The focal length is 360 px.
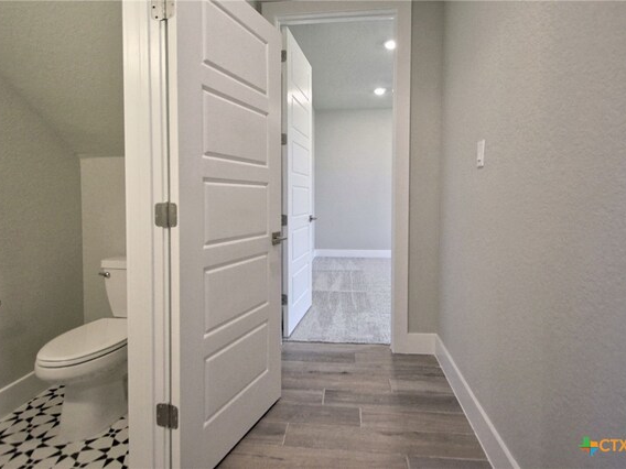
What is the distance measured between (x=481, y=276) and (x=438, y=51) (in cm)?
163

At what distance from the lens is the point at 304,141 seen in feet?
10.6

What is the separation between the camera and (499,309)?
1.41 metres

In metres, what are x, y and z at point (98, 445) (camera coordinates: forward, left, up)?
(1.66, 0.98, -0.97)

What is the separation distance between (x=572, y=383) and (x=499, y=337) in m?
0.46

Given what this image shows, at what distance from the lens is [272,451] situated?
5.13 feet

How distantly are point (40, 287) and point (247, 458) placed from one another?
1543 millimetres

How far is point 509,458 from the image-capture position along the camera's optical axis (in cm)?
130

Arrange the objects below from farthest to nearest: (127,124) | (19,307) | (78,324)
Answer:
(78,324), (19,307), (127,124)

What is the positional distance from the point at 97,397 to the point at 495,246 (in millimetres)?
1966

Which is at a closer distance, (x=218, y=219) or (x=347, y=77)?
(x=218, y=219)

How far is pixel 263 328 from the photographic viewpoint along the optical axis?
1.82 metres

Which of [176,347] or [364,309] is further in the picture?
[364,309]

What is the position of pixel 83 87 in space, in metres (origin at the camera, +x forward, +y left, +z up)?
(1.96, 1.23, 0.79)

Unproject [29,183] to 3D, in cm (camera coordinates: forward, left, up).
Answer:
(199, 155, 28)

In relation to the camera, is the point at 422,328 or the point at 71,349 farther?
the point at 422,328

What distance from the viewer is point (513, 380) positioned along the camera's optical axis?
129 cm

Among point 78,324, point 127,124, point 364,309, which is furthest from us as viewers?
point 364,309

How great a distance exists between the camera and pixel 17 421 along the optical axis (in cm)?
182

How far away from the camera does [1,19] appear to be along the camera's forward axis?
169 centimetres

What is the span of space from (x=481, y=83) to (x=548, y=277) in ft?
3.35

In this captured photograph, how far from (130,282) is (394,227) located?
5.82 ft

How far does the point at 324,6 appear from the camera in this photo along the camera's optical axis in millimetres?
2483
